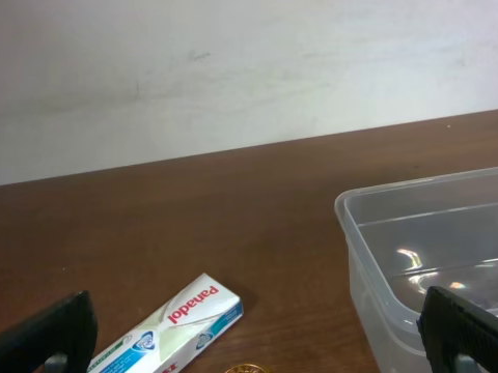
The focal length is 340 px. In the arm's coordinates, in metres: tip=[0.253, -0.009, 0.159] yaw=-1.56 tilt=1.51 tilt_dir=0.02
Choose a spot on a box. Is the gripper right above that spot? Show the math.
Box: at (171, 337)
Spot straight below the gripper: below the picture
Offset right in the picture ≈ -0.085 m
Offset up in the picture ≈ 0.098 m
Picture right, in the arm's axes = (cos(yaw), sin(yaw)) = (cos(-1.56), sin(-1.56)) = (0.011, -1.000)
Picture up, in the arm's axes = (-sin(yaw), cos(yaw)) = (1.000, 0.011)
Move = offset right × picture right + offset up × picture up = -0.085 × (0.011, -1.000) + 0.098 × (1.000, 0.011) = (0.097, 0.086) m
Target = tip + move = (0.253, -0.009) + (0.097, 0.086) = (0.350, 0.077) m
Distance to move = √(0.097² + 0.086²) = 0.130 m
Lined up (within 0.02 m)? 0.130 ≥ 0.02, so no
